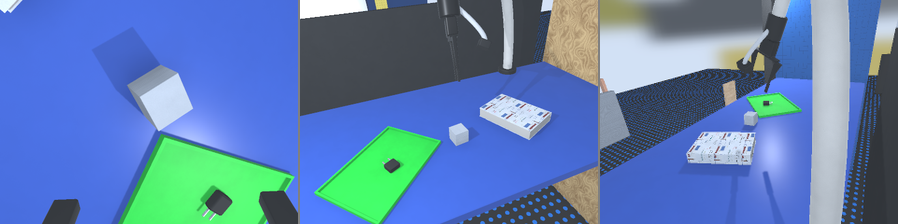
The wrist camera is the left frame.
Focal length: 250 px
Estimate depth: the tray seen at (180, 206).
37.0 cm
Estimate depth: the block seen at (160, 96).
24.5 cm
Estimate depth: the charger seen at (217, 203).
37.2 cm
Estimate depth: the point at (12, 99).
24.3 cm
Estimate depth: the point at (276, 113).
38.0 cm
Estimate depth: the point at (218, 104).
33.2 cm
